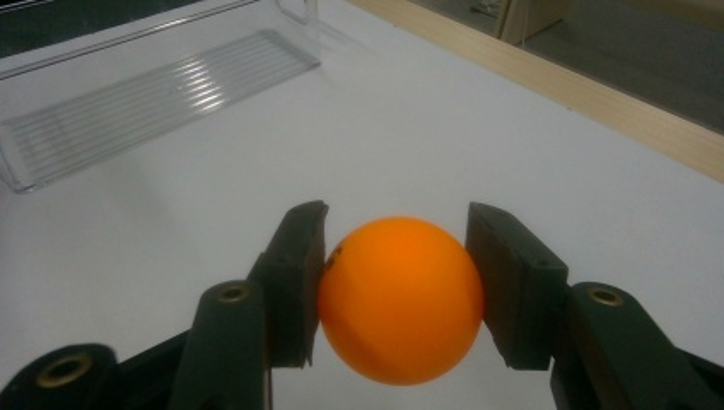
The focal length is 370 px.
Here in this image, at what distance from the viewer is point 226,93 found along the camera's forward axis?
12.32 inches

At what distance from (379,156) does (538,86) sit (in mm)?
201

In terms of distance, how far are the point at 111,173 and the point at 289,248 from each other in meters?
0.239

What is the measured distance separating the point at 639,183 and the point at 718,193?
49 mm

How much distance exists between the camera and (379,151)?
0.890 ft

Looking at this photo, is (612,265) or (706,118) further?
(706,118)

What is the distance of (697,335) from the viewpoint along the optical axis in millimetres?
187

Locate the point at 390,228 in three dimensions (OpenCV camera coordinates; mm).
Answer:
(7, 5, 85)

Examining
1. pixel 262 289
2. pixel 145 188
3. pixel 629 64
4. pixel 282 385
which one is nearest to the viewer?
pixel 262 289

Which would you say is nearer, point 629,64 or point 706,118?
point 706,118

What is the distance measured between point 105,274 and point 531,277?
8.81 inches

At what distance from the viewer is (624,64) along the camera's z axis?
162.5 centimetres

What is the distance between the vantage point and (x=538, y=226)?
0.753ft

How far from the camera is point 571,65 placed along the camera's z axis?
1.610 m

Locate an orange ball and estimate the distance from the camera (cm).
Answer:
[398,298], 7.5 cm

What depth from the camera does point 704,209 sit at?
0.785ft

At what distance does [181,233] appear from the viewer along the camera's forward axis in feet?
0.733

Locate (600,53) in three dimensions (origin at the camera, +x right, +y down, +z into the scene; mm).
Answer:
(1089, -688, 1678)
